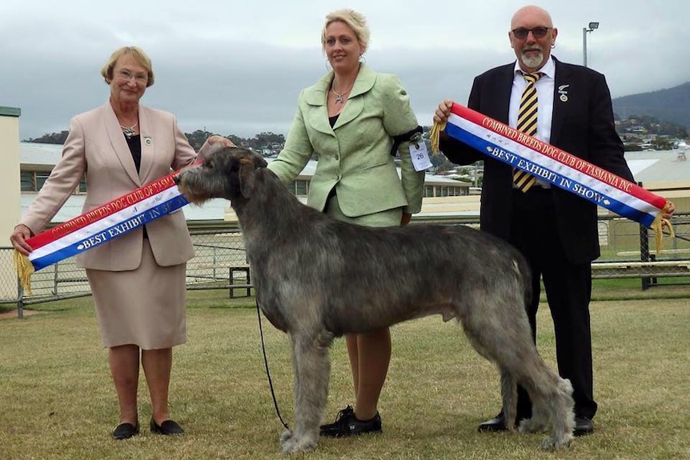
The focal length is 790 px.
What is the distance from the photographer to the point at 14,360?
1030cm

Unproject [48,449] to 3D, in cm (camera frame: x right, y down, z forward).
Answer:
(-213, 157, 569)

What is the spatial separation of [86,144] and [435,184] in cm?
5615

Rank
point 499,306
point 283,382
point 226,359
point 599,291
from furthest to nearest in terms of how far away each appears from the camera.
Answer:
point 599,291
point 226,359
point 283,382
point 499,306

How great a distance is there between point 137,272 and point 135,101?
1.28 metres

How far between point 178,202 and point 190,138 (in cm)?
286

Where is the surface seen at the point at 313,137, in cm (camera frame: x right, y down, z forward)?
(-24, -69, 593)

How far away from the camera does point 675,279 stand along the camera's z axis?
19.3 meters

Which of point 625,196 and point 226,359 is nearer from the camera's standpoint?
point 625,196

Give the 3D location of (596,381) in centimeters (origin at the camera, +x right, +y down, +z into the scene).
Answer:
(243, 146, 767)

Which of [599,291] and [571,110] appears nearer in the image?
[571,110]

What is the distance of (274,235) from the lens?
5367mm

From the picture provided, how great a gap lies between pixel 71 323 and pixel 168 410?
26.7 feet

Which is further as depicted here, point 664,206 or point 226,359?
point 226,359

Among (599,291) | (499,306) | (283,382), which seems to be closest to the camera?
(499,306)

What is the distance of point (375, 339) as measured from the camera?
19.6ft

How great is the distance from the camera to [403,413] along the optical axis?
6621mm

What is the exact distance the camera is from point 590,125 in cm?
568

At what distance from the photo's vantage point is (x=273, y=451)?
5.45 meters

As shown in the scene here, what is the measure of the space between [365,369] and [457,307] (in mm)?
1056

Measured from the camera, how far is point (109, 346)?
19.6 ft

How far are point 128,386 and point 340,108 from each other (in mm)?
2662

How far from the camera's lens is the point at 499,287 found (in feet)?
17.2
